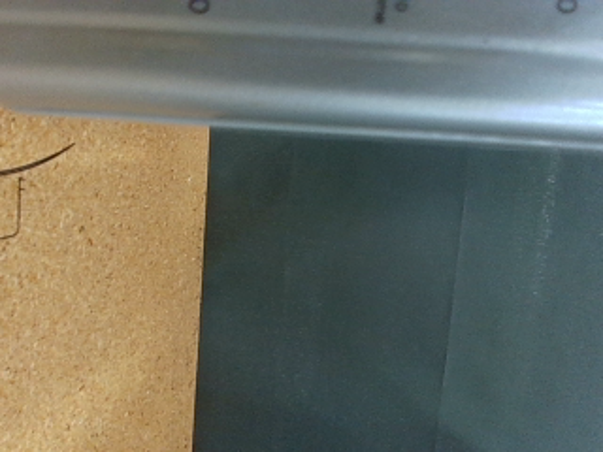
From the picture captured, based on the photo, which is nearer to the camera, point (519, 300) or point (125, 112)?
point (125, 112)

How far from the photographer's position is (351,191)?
0.426 meters

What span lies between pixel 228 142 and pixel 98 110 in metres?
0.360

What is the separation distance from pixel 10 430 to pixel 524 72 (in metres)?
0.240

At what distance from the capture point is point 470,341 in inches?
16.68

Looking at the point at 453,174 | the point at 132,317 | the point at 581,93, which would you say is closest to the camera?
the point at 581,93

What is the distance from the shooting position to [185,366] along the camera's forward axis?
0.438 m

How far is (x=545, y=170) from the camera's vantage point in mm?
398

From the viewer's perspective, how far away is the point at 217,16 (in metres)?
0.075

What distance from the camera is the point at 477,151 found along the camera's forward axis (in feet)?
1.330

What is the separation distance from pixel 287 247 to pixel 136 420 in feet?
0.525

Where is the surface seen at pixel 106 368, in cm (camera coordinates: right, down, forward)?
(-10.9, 7.8, 31.1)

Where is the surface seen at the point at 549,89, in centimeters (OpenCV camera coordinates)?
(3.1, -1.8, 7.6)

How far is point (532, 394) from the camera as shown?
1.382ft

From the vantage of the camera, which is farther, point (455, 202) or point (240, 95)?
point (455, 202)

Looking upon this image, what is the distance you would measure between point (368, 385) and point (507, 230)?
15.6 cm

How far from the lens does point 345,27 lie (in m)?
0.075

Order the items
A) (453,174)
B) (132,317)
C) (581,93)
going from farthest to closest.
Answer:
1. (453,174)
2. (132,317)
3. (581,93)

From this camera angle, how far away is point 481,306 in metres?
0.418

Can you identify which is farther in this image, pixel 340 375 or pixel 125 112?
pixel 340 375

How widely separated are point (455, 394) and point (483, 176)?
16.3cm

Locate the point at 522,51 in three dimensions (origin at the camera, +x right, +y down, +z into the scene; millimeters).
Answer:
(27, -22, 75)
